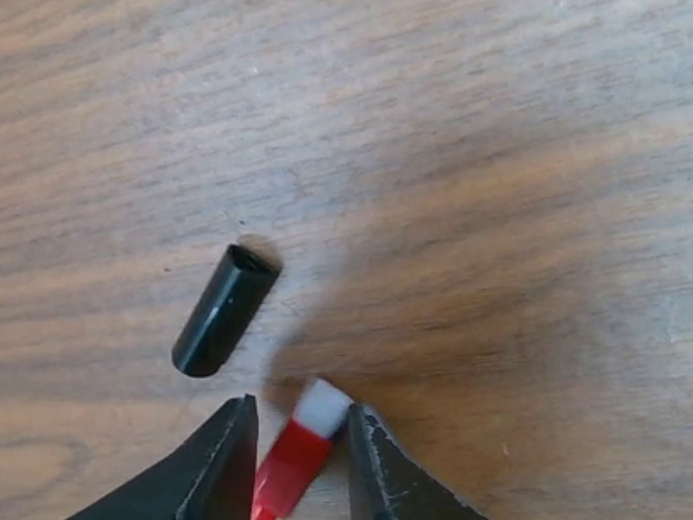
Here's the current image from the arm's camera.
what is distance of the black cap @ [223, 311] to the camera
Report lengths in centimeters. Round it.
15 cm
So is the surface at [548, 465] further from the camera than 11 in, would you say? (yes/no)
No
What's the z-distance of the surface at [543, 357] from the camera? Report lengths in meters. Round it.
0.14 m
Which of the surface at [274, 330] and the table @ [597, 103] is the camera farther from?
The surface at [274, 330]
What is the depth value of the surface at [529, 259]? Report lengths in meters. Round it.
0.14 m
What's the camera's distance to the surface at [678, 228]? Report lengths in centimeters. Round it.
13 cm
